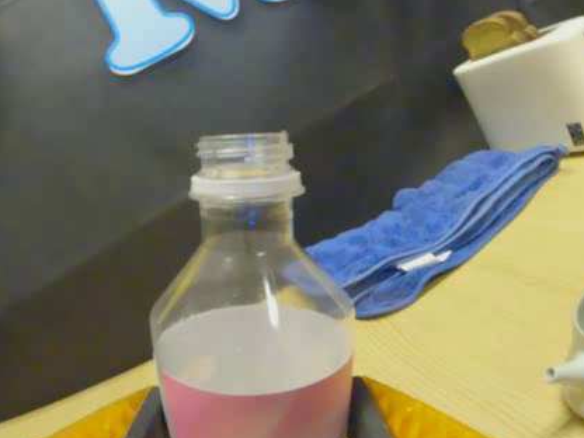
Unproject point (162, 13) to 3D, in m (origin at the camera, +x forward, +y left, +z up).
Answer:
(0.514, 0.166, 0.307)

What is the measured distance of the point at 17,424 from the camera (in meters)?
0.503

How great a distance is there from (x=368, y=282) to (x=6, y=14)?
606mm

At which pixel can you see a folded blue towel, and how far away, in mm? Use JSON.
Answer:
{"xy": [434, 226], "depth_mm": 485}

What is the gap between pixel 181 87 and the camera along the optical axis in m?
0.532

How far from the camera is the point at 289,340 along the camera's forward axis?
0.108 m

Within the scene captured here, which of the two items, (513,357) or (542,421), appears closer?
(542,421)

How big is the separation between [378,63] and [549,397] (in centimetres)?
53.4

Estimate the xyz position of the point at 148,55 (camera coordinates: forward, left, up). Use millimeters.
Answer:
(515, 181, 237)

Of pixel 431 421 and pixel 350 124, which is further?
pixel 350 124

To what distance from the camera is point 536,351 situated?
251mm

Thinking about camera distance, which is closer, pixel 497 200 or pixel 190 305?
pixel 190 305

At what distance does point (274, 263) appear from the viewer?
0.114m

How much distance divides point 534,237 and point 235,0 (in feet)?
1.619

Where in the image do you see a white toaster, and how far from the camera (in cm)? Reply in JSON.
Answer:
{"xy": [546, 82], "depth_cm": 46.8}

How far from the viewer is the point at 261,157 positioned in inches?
4.40

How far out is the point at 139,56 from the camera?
51.2 centimetres

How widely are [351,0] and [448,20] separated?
17.2 cm

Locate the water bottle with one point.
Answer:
(256, 383)

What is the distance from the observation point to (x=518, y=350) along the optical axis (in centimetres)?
26.3
